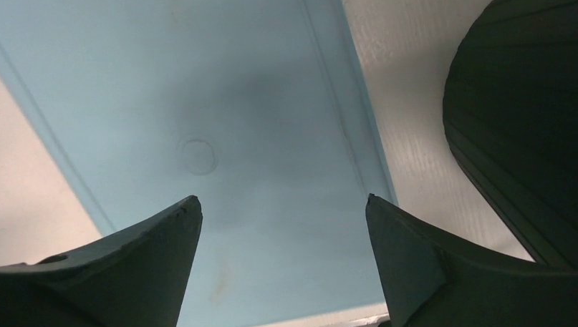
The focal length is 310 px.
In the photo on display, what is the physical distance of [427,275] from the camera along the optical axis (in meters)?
0.09

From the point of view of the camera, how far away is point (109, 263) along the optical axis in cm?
7.4

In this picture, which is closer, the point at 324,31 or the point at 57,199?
the point at 324,31

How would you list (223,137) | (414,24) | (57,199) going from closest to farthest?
(414,24)
(223,137)
(57,199)

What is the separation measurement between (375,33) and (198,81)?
0.14 meters

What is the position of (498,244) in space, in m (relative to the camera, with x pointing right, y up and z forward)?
(0.185, -0.072, 0.272)

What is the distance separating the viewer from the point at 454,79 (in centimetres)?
21.0

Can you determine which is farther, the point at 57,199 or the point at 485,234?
the point at 57,199

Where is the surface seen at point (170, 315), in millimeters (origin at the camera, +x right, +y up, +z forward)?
(-43, -56, 112)

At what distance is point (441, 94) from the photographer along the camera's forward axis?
233mm

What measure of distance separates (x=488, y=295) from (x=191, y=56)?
0.23 m

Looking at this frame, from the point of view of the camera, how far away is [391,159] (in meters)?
0.25

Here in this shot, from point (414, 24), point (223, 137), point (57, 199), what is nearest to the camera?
point (414, 24)

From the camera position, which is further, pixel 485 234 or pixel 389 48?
pixel 485 234

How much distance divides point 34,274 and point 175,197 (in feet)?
0.73

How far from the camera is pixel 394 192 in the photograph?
26.4 cm

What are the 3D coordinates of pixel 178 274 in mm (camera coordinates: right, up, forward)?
(-43, -43, 119)

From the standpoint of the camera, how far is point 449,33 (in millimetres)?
218

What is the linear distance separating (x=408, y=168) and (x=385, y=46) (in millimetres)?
98

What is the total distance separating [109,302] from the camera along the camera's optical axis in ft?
0.24

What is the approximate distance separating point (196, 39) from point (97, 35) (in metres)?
0.08

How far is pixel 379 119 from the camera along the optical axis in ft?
0.80
